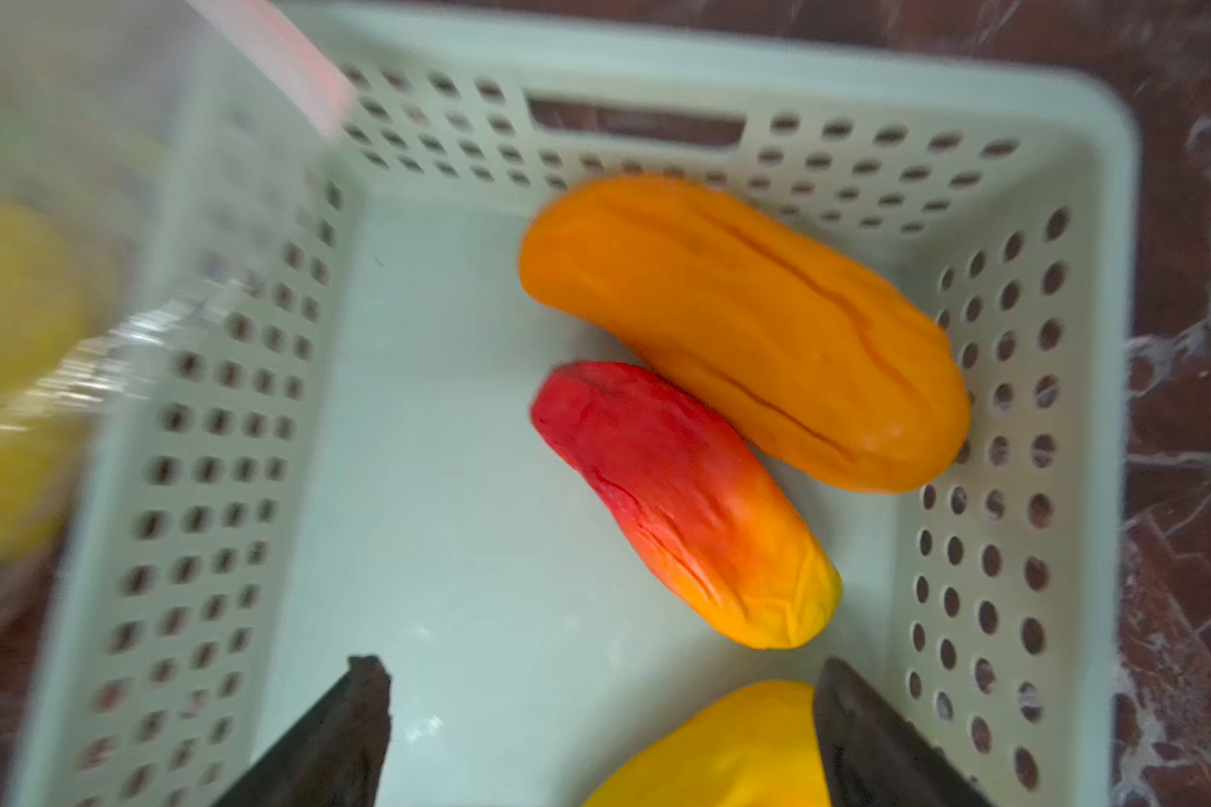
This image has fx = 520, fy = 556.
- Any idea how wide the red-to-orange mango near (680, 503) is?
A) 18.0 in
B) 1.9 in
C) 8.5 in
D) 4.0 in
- B)
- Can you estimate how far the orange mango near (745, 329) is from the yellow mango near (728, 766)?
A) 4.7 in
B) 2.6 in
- A)
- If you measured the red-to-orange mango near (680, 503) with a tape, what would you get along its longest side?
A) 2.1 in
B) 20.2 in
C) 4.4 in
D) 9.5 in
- C)
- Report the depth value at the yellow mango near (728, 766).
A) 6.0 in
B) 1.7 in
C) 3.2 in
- A)
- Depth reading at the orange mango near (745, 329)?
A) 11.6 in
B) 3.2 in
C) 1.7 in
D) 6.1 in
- D)
